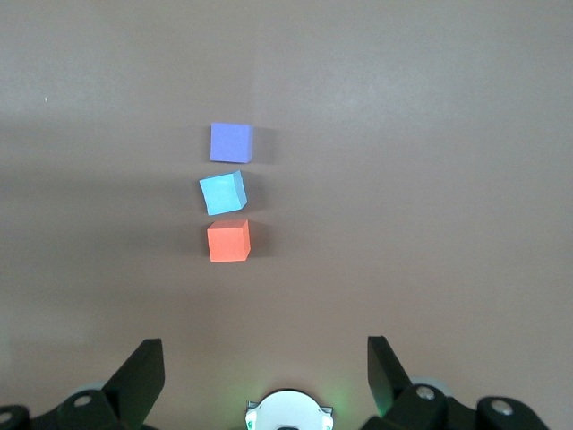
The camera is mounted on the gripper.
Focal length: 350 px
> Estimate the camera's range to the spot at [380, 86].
57.7 cm
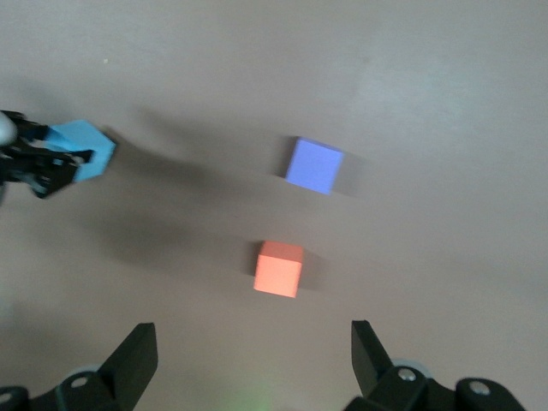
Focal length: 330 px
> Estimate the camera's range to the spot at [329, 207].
51.7 cm
